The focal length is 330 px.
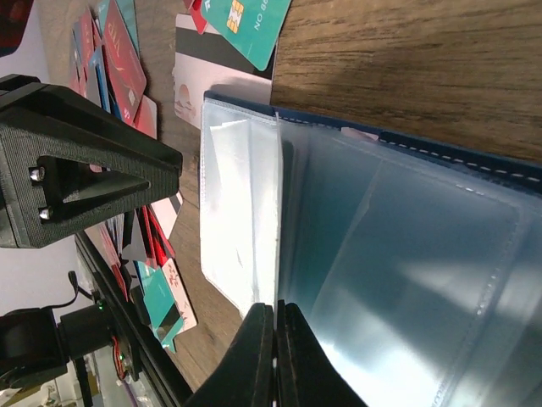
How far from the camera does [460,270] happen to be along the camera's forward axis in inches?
3.05

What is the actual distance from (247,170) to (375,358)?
79 mm

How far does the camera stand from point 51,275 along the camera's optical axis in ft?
2.311

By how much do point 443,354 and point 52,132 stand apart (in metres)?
0.169

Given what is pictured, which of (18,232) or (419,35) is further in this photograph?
(18,232)

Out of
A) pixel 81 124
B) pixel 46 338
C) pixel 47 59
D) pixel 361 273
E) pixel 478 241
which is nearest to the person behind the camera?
pixel 478 241

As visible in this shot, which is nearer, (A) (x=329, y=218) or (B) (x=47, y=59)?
(A) (x=329, y=218)

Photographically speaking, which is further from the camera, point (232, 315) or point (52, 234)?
point (232, 315)

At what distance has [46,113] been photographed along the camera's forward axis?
0.170m

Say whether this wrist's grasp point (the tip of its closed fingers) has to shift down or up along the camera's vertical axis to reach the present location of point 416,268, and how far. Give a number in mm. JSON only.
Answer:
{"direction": "up", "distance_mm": 18}

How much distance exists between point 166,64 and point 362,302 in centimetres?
17.5

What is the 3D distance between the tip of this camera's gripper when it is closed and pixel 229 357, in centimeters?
3.4

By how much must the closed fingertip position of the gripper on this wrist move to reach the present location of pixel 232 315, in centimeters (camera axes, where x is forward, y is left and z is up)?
(9.9, 2.3, -3.1)

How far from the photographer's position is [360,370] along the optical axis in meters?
0.107

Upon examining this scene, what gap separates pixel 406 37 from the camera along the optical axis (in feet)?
0.280

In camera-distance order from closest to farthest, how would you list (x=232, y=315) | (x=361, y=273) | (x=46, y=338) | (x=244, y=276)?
(x=361, y=273)
(x=244, y=276)
(x=232, y=315)
(x=46, y=338)

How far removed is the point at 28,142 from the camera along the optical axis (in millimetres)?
140

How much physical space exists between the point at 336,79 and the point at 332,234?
0.163 ft

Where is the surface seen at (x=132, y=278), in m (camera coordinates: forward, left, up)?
(0.353, 0.147, -0.081)

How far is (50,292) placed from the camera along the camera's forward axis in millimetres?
713

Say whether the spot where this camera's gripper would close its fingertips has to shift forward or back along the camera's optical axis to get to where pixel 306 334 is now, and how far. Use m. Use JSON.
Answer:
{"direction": "back", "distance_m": 0.023}

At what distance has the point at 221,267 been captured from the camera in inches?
6.50

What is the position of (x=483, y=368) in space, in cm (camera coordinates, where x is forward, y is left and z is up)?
(7.7, -5.1, -3.9)

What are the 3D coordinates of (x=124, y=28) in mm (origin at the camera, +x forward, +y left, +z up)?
(235, 104, 125)

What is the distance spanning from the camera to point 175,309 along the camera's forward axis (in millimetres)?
267

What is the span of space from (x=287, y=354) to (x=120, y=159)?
13.3 centimetres
